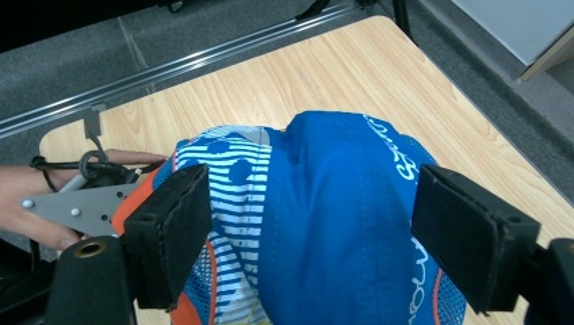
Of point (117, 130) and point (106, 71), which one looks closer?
point (117, 130)

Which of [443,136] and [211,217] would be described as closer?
[211,217]

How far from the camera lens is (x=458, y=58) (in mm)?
1328

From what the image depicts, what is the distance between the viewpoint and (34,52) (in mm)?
1261

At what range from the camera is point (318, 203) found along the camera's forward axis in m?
0.104

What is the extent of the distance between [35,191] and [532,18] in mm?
1573

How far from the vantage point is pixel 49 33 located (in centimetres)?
117.4

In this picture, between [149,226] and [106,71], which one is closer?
[149,226]

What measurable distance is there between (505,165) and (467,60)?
3.782ft

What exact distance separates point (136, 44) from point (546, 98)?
1787 mm

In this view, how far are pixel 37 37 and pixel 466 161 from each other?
1544mm

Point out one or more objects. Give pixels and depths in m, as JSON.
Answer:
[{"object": "cap", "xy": [325, 224], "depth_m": 0.102}]

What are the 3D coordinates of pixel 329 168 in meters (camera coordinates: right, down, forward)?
(0.016, 0.002, 0.111)

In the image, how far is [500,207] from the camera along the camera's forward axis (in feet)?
0.216

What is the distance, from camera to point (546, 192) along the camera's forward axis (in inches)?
15.36

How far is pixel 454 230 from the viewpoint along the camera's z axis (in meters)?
0.074

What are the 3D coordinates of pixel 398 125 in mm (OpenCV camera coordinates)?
(165, -54, 432)

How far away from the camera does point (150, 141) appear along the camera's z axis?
1.346 ft
